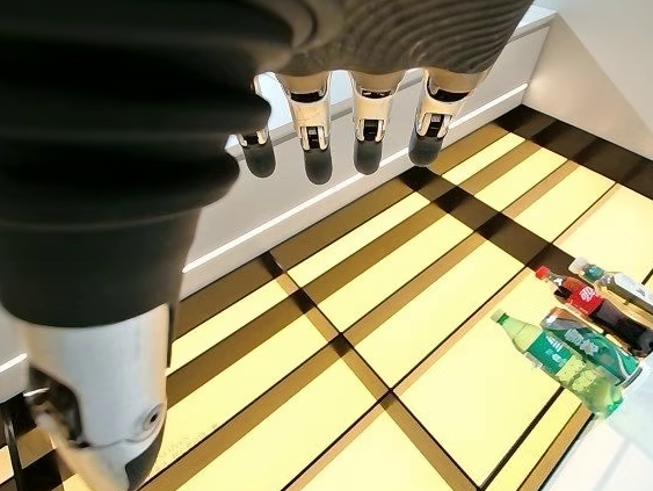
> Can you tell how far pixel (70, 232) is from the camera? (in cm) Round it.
Roughly 6 centimetres
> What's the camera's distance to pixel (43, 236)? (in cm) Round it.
Roughly 6 centimetres
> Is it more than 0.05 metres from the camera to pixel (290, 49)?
Yes
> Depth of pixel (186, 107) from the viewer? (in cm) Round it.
Roughly 6 centimetres
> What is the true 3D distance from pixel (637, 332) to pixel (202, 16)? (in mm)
Roughly 845 millimetres
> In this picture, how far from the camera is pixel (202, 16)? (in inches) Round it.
Roughly 2 inches
